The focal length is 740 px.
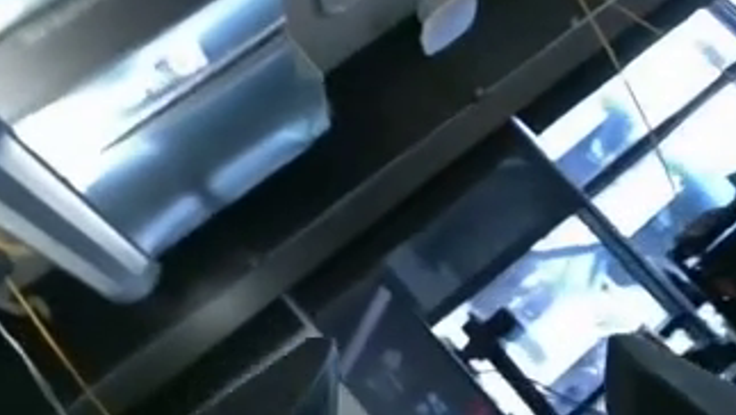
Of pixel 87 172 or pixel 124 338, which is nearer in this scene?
pixel 87 172

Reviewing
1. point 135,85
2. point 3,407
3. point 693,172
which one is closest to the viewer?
point 135,85

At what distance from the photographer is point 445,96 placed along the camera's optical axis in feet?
13.309

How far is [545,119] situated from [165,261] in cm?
221.6

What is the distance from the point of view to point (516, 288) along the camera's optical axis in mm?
3904

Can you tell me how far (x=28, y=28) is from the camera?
2.319 meters

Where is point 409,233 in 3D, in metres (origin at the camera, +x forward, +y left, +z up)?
(3.991, -0.229, -0.145)

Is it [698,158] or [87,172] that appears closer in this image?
[87,172]

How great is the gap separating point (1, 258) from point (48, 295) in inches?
15.89

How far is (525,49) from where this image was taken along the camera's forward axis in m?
4.129

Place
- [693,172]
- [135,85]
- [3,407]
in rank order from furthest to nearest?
[693,172] > [3,407] > [135,85]

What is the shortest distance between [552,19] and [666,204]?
1223 mm

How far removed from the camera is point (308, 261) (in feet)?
12.618

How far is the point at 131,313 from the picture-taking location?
12.407 feet

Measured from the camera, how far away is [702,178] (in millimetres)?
4040

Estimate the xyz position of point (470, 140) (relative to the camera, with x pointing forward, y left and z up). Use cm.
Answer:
(401.7, -56.5, 36.3)

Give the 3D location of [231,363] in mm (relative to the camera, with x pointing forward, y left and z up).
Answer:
(3775, 691, -799)

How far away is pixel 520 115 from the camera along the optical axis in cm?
416.4

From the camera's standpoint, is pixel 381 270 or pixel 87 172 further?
pixel 381 270

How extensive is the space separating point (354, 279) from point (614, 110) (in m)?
1.771

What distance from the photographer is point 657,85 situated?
4.212 m

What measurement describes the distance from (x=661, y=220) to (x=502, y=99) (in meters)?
1.104

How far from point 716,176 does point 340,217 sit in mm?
2114
